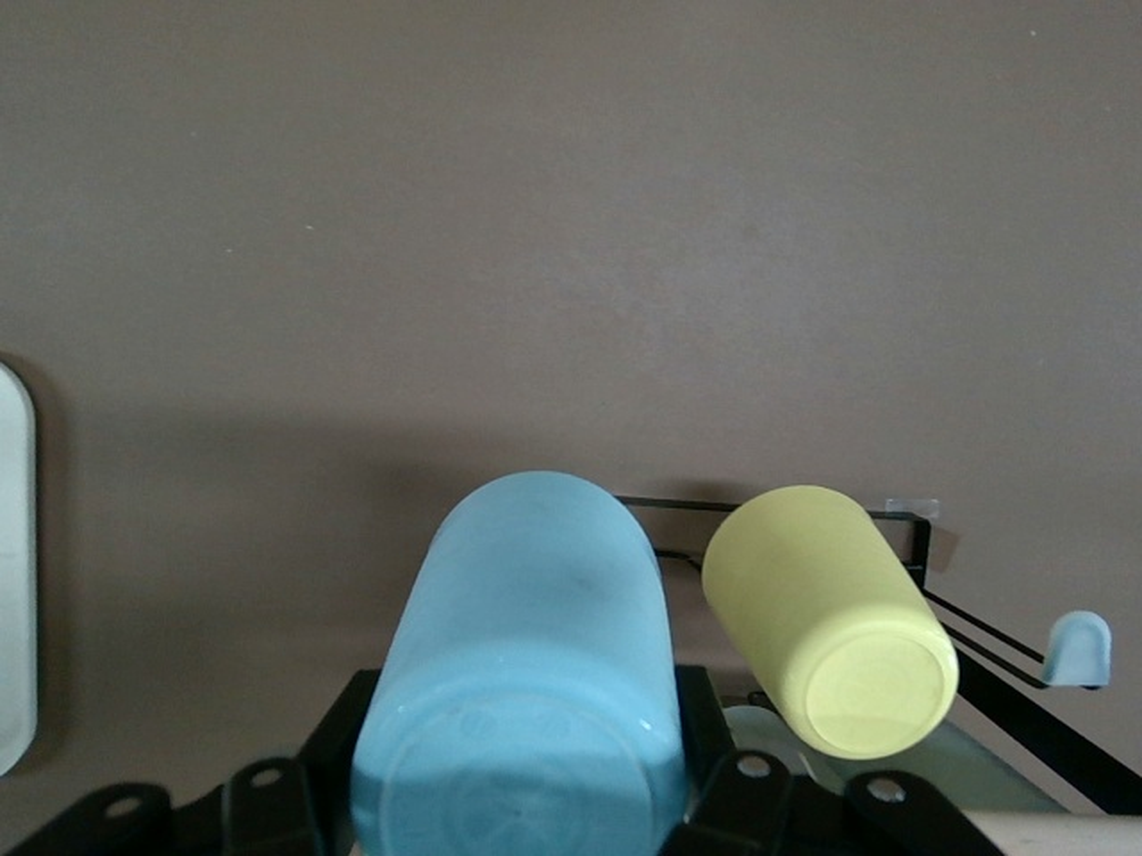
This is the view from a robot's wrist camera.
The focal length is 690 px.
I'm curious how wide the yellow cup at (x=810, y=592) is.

0.061m.

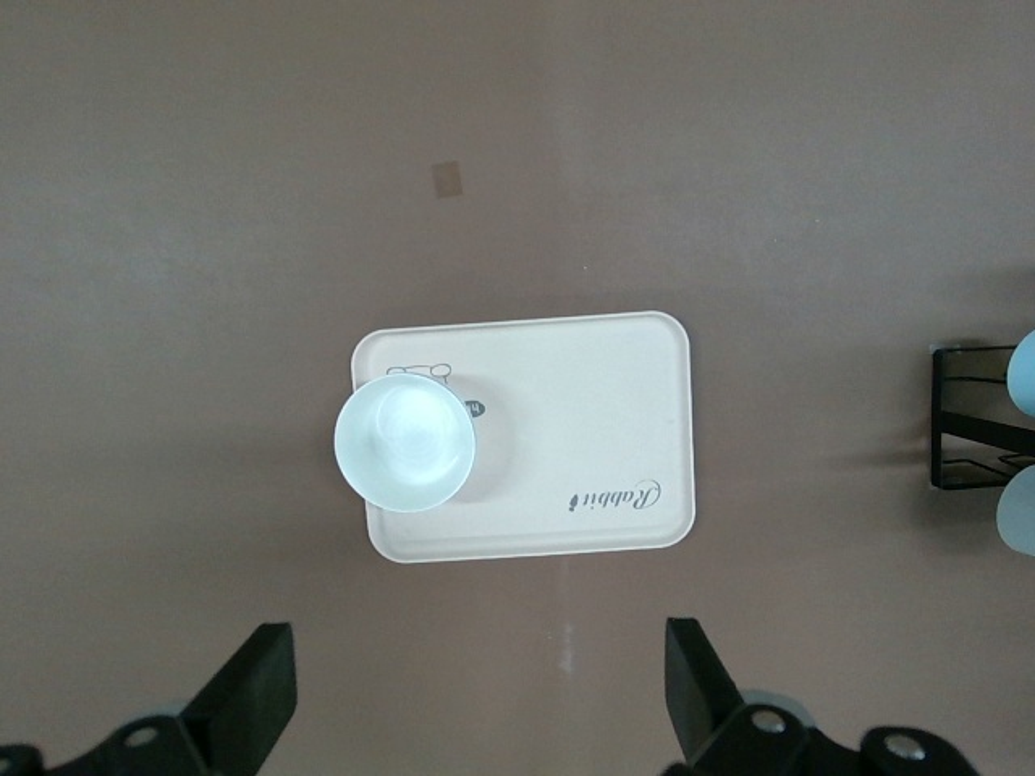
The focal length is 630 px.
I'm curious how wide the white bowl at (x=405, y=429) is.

0.118m.

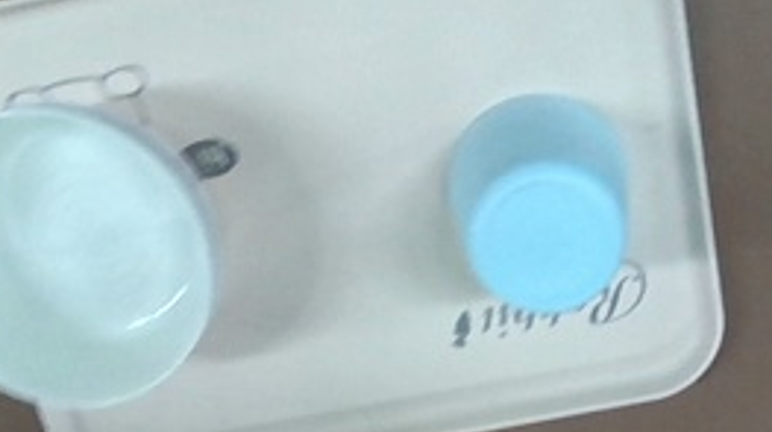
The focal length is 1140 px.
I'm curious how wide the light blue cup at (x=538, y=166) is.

0.067m.

